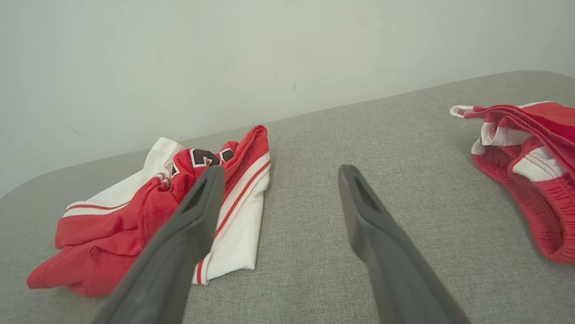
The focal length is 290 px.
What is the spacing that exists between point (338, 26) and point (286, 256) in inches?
17.70

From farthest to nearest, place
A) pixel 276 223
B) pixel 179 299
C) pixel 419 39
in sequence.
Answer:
1. pixel 419 39
2. pixel 276 223
3. pixel 179 299

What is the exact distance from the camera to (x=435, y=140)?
1.021 ft

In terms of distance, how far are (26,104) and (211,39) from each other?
0.511 m

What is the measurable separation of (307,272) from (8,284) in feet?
1.075

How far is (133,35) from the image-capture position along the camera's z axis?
0.561 meters

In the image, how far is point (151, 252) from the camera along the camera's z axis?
7.1 cm

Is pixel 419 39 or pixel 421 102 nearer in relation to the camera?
pixel 421 102

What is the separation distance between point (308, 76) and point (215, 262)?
0.443 meters

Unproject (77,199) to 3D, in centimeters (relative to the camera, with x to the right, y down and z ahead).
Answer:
(-30.1, 5.4, 40.8)

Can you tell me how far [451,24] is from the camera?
0.508m

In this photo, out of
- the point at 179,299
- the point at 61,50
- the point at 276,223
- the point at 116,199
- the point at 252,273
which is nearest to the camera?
the point at 179,299

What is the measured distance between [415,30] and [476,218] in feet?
1.399

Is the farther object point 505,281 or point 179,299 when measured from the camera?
point 505,281

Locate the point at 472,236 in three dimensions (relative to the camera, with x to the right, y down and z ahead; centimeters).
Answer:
(14.0, 5.6, 21.5)

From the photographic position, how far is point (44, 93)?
648 mm

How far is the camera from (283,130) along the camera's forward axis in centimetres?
42.7

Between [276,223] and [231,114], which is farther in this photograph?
[231,114]

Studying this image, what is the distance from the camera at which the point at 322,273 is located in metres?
0.223

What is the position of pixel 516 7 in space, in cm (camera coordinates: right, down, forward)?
(41.9, -28.0, 48.3)

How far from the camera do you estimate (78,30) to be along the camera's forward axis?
56.2 cm

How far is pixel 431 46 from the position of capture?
53.3 cm

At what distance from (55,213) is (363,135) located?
43.3 centimetres
